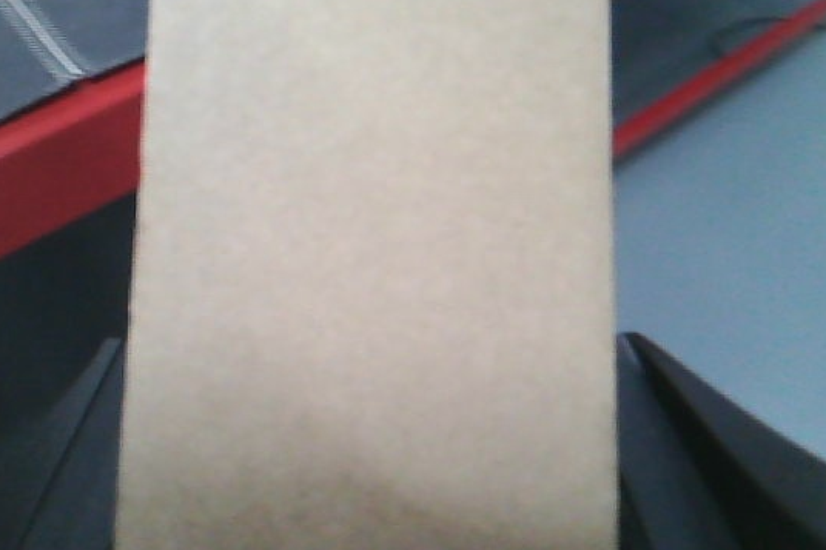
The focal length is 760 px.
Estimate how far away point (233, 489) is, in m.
0.078
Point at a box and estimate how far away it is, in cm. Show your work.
Pixel: (370, 144)
Endpoints: (139, 204), (611, 204)
Apparent span = 611 - 139 = 472 px
Real span: about 5.1 cm
Distance from the camera = focal length * real span / apparent span = 760 * 5.1 / 472 = 8.2 cm
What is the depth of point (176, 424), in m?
0.079
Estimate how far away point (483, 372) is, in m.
0.080
